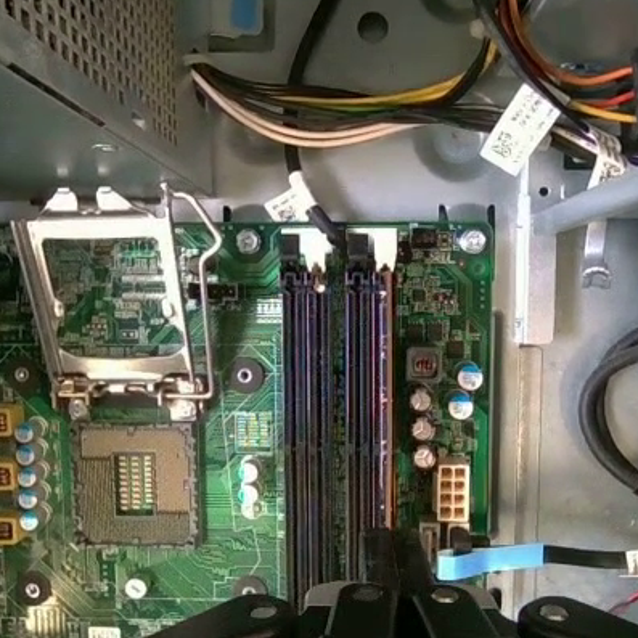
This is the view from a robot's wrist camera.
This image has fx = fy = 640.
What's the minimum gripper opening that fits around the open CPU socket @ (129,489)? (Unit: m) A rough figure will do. 0.04 m, roughly.
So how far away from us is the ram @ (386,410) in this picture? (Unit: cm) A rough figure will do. 19 cm or so.
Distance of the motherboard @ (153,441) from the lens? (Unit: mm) About 210 mm from the camera.
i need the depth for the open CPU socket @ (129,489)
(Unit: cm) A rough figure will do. The open CPU socket @ (129,489) sits about 21 cm away.
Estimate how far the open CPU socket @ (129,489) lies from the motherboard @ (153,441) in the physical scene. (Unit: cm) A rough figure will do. Somewhere around 2 cm.
